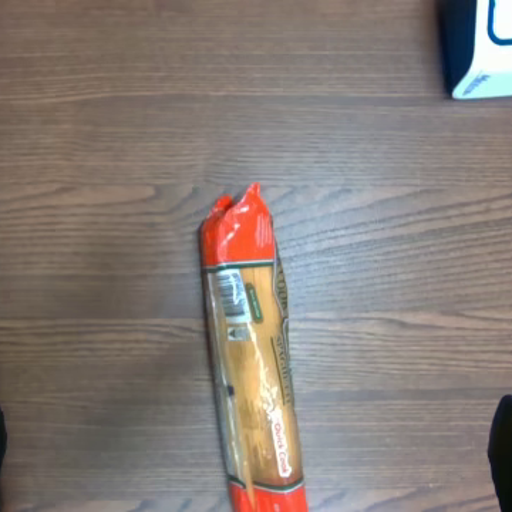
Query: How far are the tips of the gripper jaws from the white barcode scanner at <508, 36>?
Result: That's about 0.441 metres.
